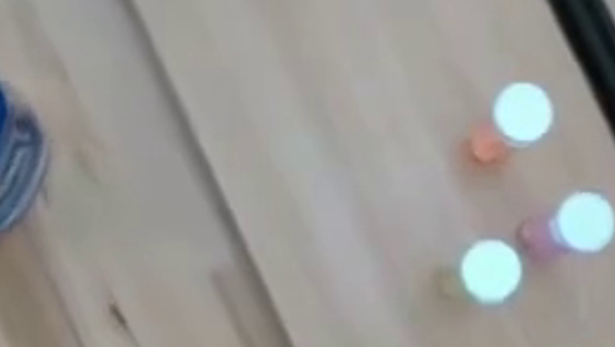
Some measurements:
The picture puts pixel x=15, y=110 at a depth of 372 mm.
From the look of it, pixel x=222, y=165 is 386 mm from the camera.
In the real scene, pixel x=15, y=110 and pixel x=601, y=1 are separated by 321 mm, point to point.
Pixel x=248, y=276 appears at a camera distance of 423 mm.
The z-distance from the camera to pixel x=162, y=91 is 439 mm.
The camera is separated from pixel x=36, y=224 by 422 mm.
From where the picture was taken, pixel x=601, y=1 is about 443 mm away.
